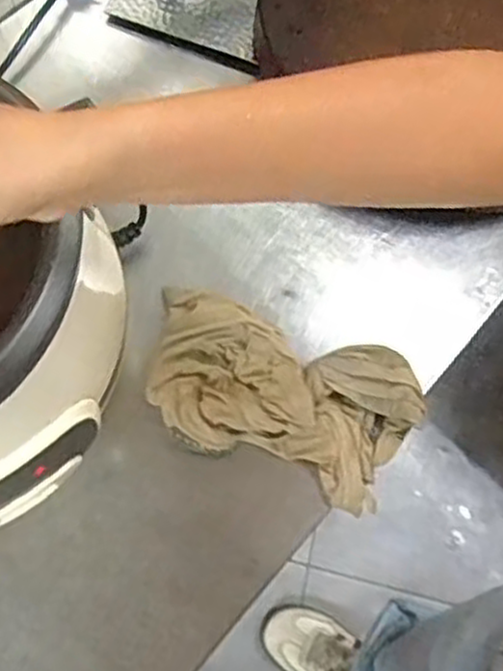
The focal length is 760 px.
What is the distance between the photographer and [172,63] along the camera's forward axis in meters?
0.667

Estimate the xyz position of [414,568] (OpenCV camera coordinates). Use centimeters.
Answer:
(26.0, 36.3, 131.4)

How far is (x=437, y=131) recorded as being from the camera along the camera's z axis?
1.041 ft

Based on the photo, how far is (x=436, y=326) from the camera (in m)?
0.654

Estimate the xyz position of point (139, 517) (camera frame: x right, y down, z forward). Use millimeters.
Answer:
(-81, 126, 572)

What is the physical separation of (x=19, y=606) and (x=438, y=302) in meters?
0.387

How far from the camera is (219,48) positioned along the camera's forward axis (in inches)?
26.37

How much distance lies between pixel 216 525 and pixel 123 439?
0.298 ft

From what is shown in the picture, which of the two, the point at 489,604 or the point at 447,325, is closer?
the point at 489,604

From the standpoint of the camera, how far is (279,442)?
0.574m

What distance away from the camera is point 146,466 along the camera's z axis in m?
0.582

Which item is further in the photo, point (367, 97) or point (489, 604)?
point (489, 604)

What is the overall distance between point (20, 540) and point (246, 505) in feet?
0.520

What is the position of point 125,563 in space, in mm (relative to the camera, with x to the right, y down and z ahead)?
(-88, 154, 563)

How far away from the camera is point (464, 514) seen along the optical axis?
4.431ft

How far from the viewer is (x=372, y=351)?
0.592m

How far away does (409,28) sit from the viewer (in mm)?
664

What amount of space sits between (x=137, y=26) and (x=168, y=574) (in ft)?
1.529

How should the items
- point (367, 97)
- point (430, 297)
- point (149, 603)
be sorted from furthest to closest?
point (430, 297), point (149, 603), point (367, 97)

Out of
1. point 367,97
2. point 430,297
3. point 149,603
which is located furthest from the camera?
point 430,297

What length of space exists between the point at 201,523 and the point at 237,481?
0.038 m

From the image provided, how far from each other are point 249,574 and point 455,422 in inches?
35.28
